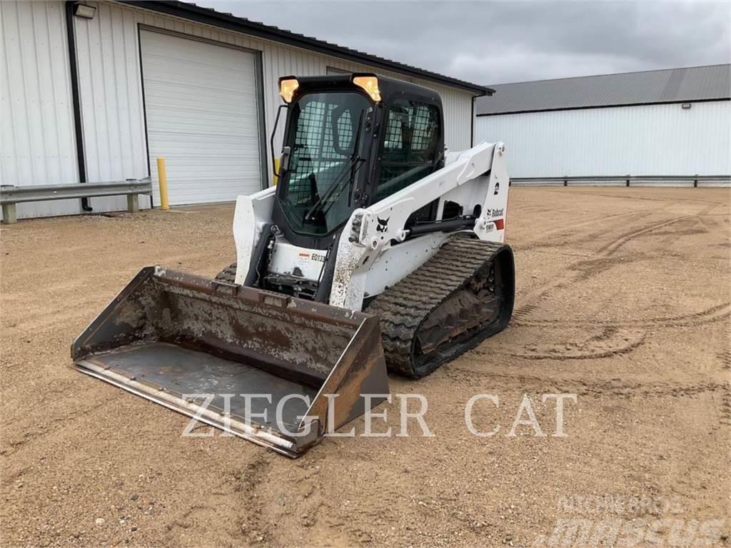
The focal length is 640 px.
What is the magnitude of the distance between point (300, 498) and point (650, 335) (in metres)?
3.94

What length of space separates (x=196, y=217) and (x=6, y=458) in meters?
8.95

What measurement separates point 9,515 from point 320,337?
1975mm

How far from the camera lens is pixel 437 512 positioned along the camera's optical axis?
9.58 ft

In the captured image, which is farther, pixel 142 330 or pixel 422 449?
pixel 142 330

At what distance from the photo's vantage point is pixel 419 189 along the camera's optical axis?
197 inches

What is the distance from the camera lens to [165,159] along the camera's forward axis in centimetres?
1323

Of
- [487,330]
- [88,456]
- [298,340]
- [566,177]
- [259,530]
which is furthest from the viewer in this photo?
[566,177]

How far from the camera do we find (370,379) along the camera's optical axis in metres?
3.77

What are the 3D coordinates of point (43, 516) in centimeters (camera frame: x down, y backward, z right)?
(109, -285, -145)

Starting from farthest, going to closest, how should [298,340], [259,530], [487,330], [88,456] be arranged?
[487,330], [298,340], [88,456], [259,530]

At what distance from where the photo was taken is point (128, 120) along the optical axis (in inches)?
479

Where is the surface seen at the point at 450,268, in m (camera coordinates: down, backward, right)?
(-0.04, -5.17, 0.69)

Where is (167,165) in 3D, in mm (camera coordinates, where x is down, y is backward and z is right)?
(-2285, -13328, -4158)

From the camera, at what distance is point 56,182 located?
36.2 feet

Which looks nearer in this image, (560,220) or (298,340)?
(298,340)

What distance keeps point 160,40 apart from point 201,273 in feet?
23.4

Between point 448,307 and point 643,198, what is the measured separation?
18606mm

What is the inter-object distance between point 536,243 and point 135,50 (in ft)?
27.4

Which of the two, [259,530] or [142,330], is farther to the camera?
[142,330]

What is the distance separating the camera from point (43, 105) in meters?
10.7

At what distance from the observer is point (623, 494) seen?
3.09 metres

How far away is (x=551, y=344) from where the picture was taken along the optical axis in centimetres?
539
